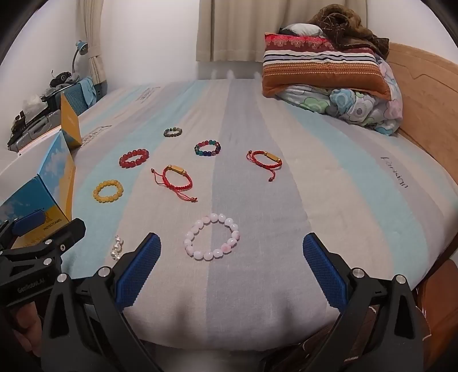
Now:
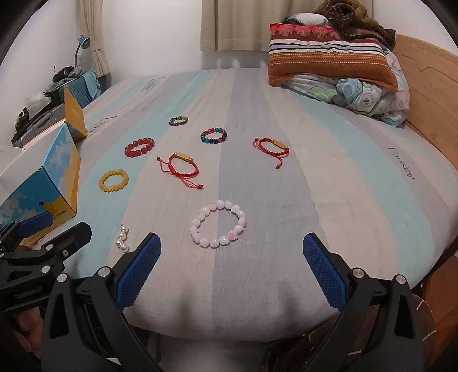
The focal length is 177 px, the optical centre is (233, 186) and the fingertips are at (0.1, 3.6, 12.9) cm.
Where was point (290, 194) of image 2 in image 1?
[283, 207]
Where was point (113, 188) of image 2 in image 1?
[108, 198]
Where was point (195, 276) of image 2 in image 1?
[189, 288]
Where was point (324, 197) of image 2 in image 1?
[316, 209]
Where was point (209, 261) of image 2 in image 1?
[204, 274]
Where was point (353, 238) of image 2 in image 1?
[346, 248]
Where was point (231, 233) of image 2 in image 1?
[225, 246]
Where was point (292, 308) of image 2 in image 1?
[286, 318]
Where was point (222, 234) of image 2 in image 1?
[216, 247]
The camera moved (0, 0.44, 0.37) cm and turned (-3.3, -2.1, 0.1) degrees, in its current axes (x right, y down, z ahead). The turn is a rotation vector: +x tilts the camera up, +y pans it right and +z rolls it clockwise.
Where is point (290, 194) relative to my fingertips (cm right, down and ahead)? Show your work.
Match in image 1: (283, 207)
Lens distortion: small
Without the rotation = (283, 207) rotated by (3.3, 2.1, -0.1) degrees = (290, 197)
Shift in y = 197 - 194 = 3 px, too small to triangulate
Depth by eye ~ 26.4 cm
Right of the camera ~ 8.8 cm
Down from the camera ~ 1.3 cm
Offset = (right, down, depth) - fingertips = (8.8, 1.3, 26.4) - (0.1, 3.6, 12.9) = (8.7, -2.3, 13.5) cm
Would closing now pinch that exact spot? no
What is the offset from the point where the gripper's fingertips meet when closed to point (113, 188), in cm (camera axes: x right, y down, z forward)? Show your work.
Match in image 1: (108, 198)
Lens distortion: too large to triangulate
Depth by eye ~ 26.6 cm
Right of the camera ~ -21.8 cm
Down from the camera ~ 0.3 cm
Offset = (right, down, depth) - fingertips = (-21.8, 0.3, 26.6) - (0.1, 3.6, 12.9) = (-21.9, -3.3, 13.7) cm
Would closing now pinch that exact spot? no
